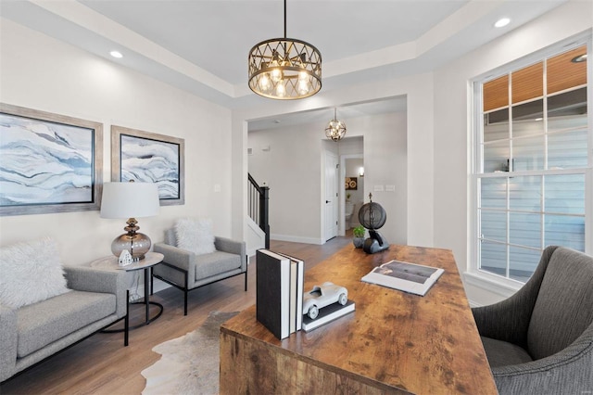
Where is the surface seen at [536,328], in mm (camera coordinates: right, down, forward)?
(1056, 578, 1201)

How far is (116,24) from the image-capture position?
2516mm

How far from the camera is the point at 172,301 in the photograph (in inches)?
122

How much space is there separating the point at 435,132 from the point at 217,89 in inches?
112

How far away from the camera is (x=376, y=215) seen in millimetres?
1940

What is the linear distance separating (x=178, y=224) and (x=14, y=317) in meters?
1.86

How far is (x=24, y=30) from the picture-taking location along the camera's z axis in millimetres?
2293

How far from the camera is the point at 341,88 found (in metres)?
3.70

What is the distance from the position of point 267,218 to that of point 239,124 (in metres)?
1.79

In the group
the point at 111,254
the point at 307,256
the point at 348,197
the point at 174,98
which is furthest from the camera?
the point at 348,197

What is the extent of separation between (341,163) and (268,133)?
204 centimetres

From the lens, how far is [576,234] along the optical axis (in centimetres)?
208

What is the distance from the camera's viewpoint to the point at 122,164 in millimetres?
3018

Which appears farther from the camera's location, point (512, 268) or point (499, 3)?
point (512, 268)

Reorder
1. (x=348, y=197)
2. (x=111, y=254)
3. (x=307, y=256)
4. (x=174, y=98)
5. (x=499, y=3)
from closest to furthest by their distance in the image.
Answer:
(x=499, y=3) < (x=111, y=254) < (x=174, y=98) < (x=307, y=256) < (x=348, y=197)

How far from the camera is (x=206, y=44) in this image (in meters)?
2.89

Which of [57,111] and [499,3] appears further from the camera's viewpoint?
[57,111]

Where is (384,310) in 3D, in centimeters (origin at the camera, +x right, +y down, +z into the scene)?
(34, 44, 107)

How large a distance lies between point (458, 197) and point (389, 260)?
1.68 metres

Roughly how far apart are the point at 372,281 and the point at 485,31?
2.48 m

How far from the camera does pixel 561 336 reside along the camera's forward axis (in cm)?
102

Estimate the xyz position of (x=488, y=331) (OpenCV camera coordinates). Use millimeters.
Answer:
(987, 687, 1398)

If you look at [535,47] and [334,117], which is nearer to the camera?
[535,47]
